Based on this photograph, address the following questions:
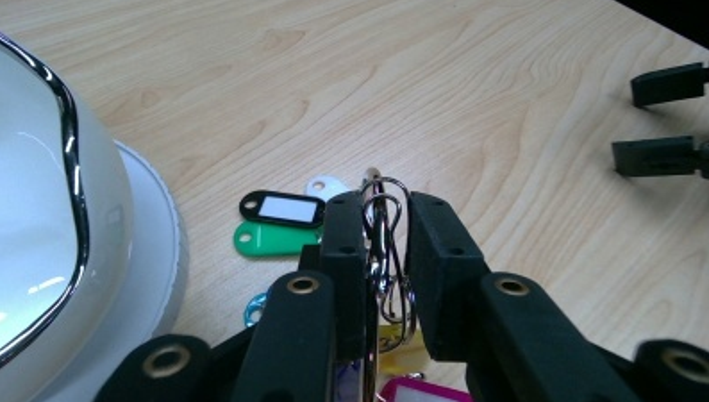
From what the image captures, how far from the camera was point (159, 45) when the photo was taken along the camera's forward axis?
0.26 meters

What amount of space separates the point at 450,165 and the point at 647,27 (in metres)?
0.29

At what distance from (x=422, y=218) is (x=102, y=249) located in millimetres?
93

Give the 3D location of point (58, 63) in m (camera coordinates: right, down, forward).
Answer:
(-0.191, -0.089, 0.242)

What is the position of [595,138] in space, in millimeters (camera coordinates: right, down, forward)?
(167, -43, 271)

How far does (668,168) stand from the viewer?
0.23m

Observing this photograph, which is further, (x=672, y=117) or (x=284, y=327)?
(x=672, y=117)

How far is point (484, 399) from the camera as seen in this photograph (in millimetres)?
66

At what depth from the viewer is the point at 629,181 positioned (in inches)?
9.91

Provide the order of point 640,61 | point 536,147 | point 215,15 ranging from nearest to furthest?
point 536,147
point 215,15
point 640,61

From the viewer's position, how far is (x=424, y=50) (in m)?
0.30

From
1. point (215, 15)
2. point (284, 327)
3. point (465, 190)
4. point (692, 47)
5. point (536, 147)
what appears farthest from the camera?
point (692, 47)

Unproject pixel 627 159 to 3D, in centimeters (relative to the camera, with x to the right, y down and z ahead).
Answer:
(16.8, -2.5, 24.0)

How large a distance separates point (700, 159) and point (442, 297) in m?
0.23

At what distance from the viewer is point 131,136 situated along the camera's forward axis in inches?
8.61

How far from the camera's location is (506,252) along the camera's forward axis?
0.21 metres

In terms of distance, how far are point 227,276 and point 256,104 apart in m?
0.12

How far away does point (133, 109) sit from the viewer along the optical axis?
23.0cm

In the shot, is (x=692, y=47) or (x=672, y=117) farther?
(x=692, y=47)

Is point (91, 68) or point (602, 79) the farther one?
point (602, 79)

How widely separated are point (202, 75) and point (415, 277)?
0.22 meters

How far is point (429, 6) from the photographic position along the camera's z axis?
1.102 ft

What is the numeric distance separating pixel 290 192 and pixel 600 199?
0.19m
